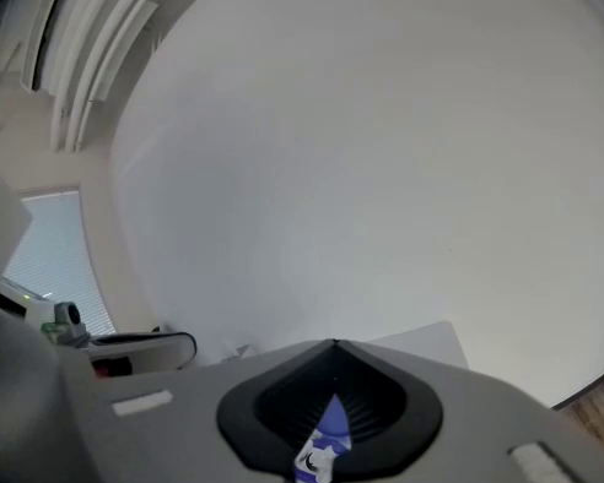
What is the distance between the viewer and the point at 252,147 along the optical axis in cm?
48.5

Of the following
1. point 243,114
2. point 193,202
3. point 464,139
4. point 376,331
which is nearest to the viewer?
point 464,139

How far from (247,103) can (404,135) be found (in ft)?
1.437

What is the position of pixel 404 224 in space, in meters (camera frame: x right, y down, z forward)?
(0.212, -0.037, 0.348)

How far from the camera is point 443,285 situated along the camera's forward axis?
0.326 m

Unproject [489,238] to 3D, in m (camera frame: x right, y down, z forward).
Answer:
(0.383, -0.012, 0.266)

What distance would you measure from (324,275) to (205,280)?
49.5 centimetres

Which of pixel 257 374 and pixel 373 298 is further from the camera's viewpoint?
pixel 373 298

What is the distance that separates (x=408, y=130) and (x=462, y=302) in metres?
0.400

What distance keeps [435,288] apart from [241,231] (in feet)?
1.760

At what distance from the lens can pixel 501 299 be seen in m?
0.262

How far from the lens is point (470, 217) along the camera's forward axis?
281mm

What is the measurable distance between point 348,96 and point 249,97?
29.1 cm

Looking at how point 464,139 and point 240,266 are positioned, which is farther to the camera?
point 240,266

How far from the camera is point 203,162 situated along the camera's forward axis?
0.586 meters

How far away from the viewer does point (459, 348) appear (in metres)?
0.243

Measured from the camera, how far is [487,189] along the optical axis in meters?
0.254

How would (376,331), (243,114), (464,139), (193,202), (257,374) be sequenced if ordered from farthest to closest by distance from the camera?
(193,202), (243,114), (376,331), (464,139), (257,374)

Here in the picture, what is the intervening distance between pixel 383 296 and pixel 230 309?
0.541 meters

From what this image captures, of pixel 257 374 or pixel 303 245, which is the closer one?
pixel 257 374

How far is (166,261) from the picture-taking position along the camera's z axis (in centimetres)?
82.6

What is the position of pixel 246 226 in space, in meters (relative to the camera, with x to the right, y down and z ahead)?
(-0.162, -0.045, 0.539)

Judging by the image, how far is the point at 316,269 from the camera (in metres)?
0.461
